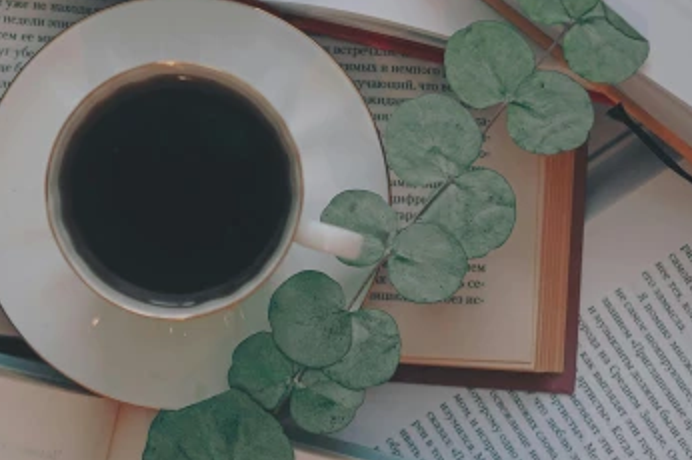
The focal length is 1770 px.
Is the white coffee cup near column 237, row 285's width under 44 millimeters? Write 1 for yes and 0 for no. 0
The white saucer near column 35, row 133 width? Measure in millimetres. No need to be exact. 133 millimeters
